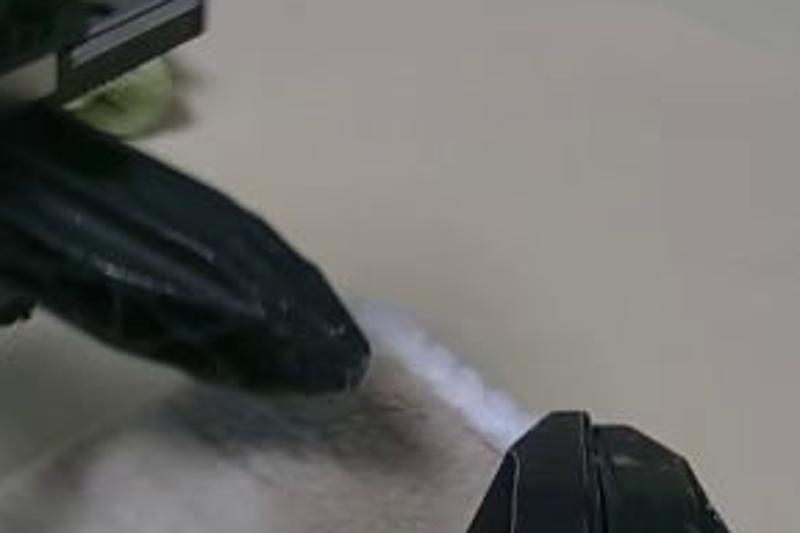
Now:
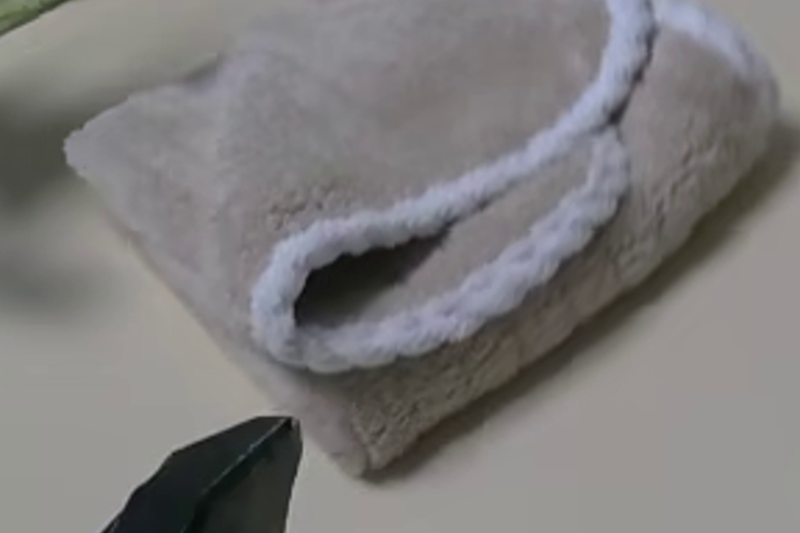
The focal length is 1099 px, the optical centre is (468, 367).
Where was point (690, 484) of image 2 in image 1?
out of view
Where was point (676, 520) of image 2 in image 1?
out of view
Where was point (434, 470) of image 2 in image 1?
out of view
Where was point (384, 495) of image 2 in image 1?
out of view
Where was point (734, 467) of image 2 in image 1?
out of view
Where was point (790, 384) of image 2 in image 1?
out of view
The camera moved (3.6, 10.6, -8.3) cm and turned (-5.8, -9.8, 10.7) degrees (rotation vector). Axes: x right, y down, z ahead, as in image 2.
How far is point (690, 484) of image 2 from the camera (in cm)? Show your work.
Same point in image 1: out of view, so can't triangulate
Depth: about 21.0 cm
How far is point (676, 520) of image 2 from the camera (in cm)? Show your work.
Same point in image 1: out of view, so can't triangulate
Depth: about 20.5 cm
